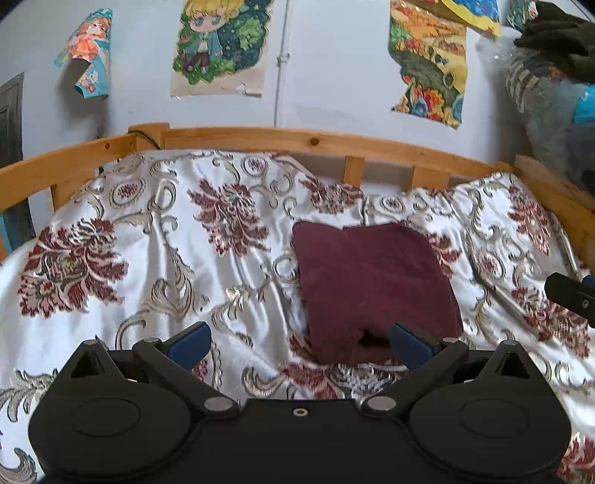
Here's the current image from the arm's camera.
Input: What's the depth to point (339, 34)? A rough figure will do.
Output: Approximately 56 centimetres.
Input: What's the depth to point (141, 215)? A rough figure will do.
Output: Approximately 36 centimetres.
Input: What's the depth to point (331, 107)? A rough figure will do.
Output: Approximately 66 centimetres.
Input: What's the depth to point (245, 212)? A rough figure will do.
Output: Approximately 49 centimetres.
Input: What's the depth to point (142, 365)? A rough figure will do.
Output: Approximately 8 centimetres.
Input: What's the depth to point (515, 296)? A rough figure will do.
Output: Approximately 40 centimetres.
